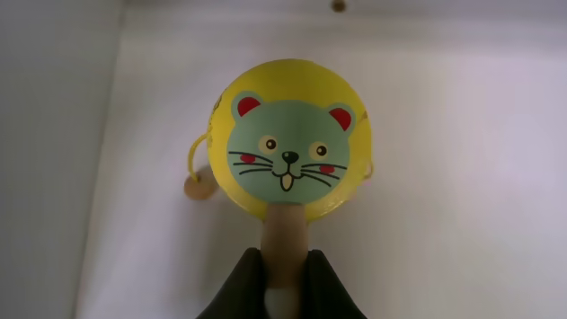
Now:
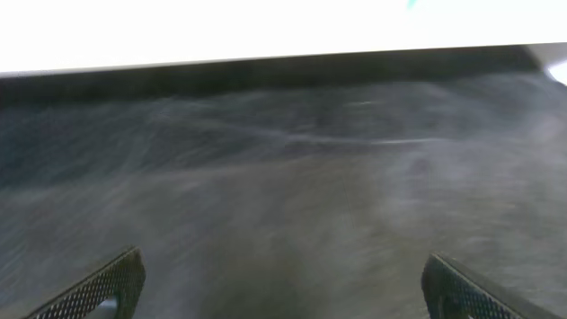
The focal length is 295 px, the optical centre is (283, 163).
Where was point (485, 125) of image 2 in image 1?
out of view
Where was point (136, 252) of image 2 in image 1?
on the gripper
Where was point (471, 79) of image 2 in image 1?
out of view
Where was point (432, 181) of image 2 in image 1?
out of view
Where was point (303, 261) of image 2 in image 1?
out of view
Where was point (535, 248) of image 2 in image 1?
out of view
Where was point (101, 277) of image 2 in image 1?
on the gripper
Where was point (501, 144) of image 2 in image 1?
out of view
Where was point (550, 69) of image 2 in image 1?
out of view
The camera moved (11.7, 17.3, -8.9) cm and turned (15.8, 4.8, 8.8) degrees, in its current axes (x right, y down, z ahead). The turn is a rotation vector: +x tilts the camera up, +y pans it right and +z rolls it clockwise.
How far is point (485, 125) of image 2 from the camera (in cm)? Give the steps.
Match in image 1: out of view, so can't triangulate
Depth: about 29.3 cm
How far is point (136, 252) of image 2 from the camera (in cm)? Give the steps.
Match in image 1: it moves with the camera, so can't triangulate
Depth: about 9.0 cm
